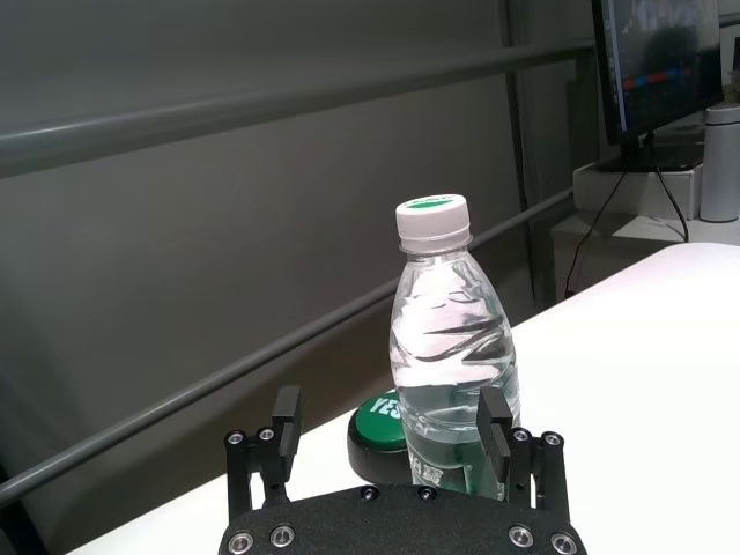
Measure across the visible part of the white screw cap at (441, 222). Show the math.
Physical size ≈ 3.1 cm
Opposite edges: (397, 230), (468, 218)
Size in pixels = sqrt((468 - 397)^2 + (230 - 218)^2) = 72 px
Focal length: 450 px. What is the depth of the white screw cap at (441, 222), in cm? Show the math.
Distance from the camera = focal length * physical size / size in pixels = 450 * 3.1 / 72 = 19.4 cm
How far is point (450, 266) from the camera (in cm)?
19.8
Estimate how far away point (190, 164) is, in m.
0.756
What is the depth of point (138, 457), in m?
0.794
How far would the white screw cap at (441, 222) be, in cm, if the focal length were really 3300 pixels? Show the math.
Distance from the camera = focal length * physical size / size in pixels = 3300 * 3.1 / 72 = 142.1 cm
